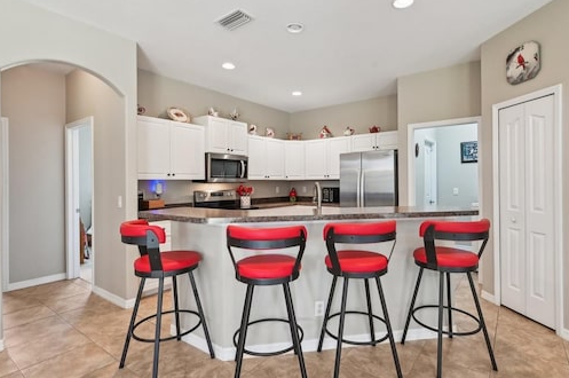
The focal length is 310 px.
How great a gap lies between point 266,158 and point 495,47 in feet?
12.2

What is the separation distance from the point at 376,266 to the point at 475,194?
494cm

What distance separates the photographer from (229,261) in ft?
7.54

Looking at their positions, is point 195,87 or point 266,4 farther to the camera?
point 195,87

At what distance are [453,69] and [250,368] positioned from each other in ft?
13.4

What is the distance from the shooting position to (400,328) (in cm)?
251

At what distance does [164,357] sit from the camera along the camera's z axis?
2411 millimetres

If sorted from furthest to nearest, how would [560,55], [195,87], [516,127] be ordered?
1. [195,87]
2. [516,127]
3. [560,55]

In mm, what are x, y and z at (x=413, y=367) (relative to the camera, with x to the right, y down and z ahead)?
(905, 1235, 2135)

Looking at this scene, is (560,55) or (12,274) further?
(12,274)

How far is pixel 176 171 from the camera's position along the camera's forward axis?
4.25m

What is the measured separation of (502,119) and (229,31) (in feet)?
9.59

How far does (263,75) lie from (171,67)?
1.21 meters

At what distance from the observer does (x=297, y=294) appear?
241 cm

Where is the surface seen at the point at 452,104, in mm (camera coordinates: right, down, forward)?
(2214, -1106, 3919)

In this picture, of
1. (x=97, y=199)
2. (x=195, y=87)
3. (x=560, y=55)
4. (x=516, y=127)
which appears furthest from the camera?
(x=195, y=87)

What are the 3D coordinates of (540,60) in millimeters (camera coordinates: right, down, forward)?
(2278, -1144, 2590)

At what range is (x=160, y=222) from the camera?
12.7ft

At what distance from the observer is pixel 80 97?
165 inches

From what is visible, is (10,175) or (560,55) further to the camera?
(10,175)

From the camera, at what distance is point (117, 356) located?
8.07ft

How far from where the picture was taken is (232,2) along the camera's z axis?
264cm

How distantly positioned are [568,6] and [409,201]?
267 cm
